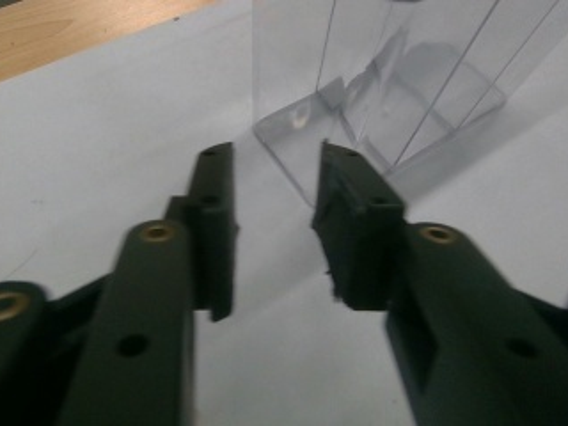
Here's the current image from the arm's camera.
Less than 10 centimetres from the camera: is that where the spot at pixel (32, 71) is? Return a boolean.

False

Is the spot at pixel (107, 121) more than 13 centimetres from where the picture was taken? Return a boolean.

True

Of the spot at pixel (102, 197) and the spot at pixel (220, 25), which is a longer way from the camera?

The spot at pixel (220, 25).

Distance of the spot at pixel (98, 119) from the lens? Write numbers in words.

Nineteen centimetres.

